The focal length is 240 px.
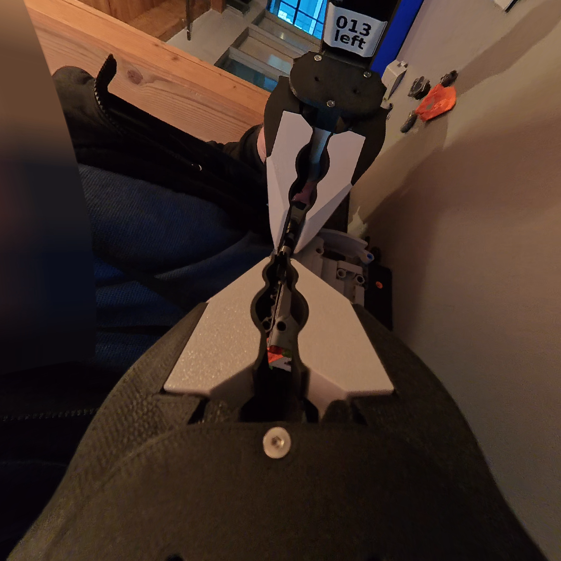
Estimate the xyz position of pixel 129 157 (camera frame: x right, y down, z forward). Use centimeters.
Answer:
(-16.3, -13.3, 25.5)

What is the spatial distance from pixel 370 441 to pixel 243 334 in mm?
46

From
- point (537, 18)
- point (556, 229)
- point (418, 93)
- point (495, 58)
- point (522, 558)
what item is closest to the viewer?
point (522, 558)

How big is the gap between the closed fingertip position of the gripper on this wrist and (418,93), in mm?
266

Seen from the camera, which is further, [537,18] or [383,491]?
[537,18]

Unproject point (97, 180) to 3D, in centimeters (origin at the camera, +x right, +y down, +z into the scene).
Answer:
(-18.4, -10.0, 23.6)

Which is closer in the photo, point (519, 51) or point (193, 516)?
point (193, 516)

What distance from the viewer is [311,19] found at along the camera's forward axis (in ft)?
14.617

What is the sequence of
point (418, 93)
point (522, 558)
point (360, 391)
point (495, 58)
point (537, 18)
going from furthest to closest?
point (418, 93) → point (495, 58) → point (537, 18) → point (360, 391) → point (522, 558)

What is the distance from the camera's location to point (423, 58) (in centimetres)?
28.8

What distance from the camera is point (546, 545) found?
0.261 ft

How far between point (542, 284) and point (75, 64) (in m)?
1.215

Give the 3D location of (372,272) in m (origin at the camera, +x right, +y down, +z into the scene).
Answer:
(0.076, -0.007, 0.195)

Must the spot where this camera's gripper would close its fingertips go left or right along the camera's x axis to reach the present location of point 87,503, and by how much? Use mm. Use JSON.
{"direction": "left", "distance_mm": 35}

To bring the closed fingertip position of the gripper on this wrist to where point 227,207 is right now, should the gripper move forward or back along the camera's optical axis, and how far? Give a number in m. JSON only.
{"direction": "forward", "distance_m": 0.159}

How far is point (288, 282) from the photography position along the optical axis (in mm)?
127

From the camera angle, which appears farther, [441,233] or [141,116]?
[141,116]

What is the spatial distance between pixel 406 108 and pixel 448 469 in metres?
0.366

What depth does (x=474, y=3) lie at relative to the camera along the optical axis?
0.737ft

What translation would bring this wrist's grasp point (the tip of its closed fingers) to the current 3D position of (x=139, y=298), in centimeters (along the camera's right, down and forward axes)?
(-14.0, 3.3, 8.0)

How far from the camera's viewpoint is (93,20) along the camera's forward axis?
0.719m

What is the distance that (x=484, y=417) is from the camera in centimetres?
10.8

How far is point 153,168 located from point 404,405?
1.012 ft

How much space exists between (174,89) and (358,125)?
867 mm

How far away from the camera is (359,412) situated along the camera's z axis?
59 millimetres

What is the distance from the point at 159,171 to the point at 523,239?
1.027 ft

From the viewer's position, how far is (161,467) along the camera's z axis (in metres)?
0.046
